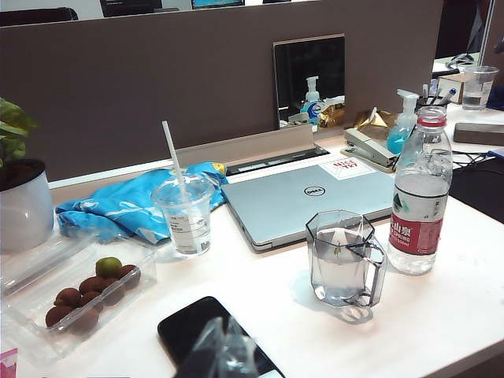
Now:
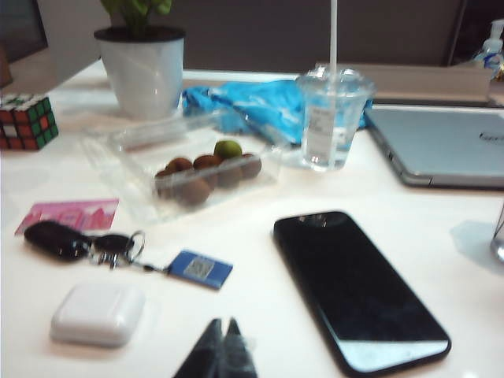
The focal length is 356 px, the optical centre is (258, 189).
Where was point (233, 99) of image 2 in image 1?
[105, 209]
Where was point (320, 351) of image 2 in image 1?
out of view
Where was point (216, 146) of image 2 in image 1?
[97, 266]
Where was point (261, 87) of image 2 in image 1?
[129, 186]
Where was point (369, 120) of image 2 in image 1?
[225, 196]
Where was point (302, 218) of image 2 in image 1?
[178, 314]
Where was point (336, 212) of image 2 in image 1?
[206, 297]
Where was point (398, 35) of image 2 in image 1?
[235, 113]
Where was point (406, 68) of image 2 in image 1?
[248, 138]
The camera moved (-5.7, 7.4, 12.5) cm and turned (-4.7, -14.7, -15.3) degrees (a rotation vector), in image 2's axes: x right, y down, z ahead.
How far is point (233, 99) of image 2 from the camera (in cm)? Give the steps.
Match in image 1: (105, 209)
Lens distortion: small
Corrected for the turn = (105, 209) rotated by (4.7, 14.7, 15.3) degrees = (207, 153)
Shift in y = 153 - 99 = 54 px
Pixels from centre = 153 - 189 = -36 px
Depth = (focal length * move down - pixels from centre * move ahead) / shift = (356 * 7.4 - (-36) * 12.5) / 54 = (2634.4 - (-450)) / 54 = 3084.4 / 54 = 57.1 cm
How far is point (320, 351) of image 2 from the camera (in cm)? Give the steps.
Match in image 1: out of view, so can't triangulate
Depth ~ 24.4 cm
